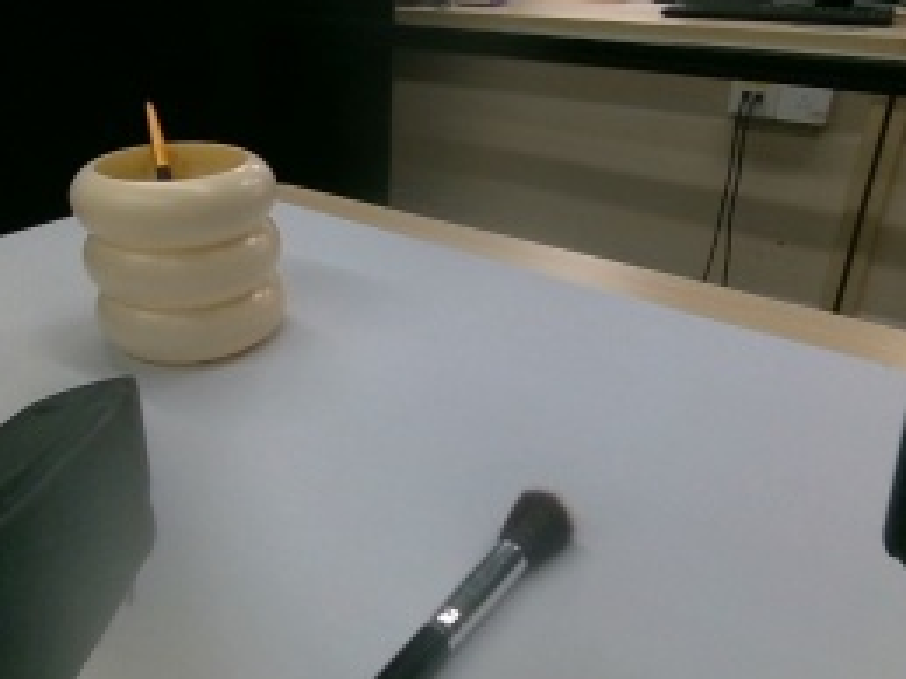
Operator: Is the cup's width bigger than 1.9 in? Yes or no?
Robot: yes
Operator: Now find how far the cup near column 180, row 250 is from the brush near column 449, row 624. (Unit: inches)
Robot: Approximately 9.1 in.
